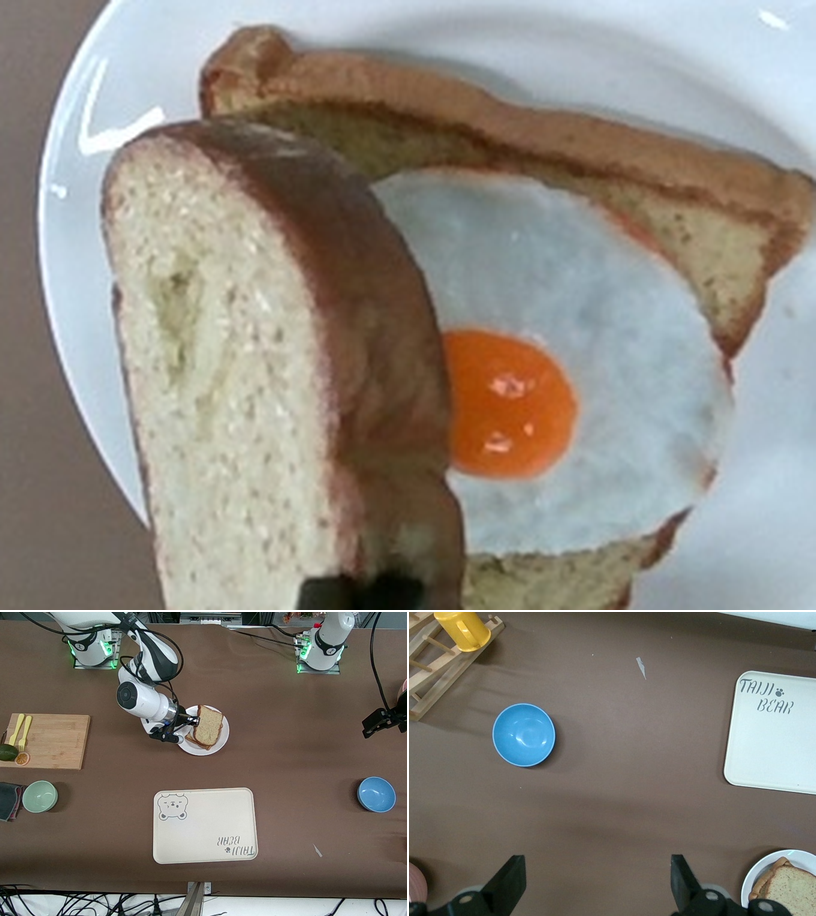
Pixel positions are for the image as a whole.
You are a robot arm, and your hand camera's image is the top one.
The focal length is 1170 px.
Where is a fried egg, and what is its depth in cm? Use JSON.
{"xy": [528, 376], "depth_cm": 19.6}
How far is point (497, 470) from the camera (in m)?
0.20
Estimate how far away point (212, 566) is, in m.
0.20
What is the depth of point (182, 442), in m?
0.20
